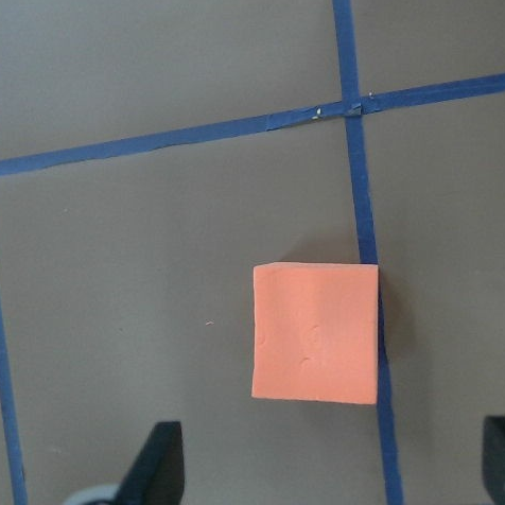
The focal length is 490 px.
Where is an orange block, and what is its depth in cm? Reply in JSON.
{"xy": [315, 309], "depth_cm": 22.5}
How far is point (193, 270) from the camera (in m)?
0.295
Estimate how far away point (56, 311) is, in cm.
30.9
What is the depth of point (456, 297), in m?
0.274
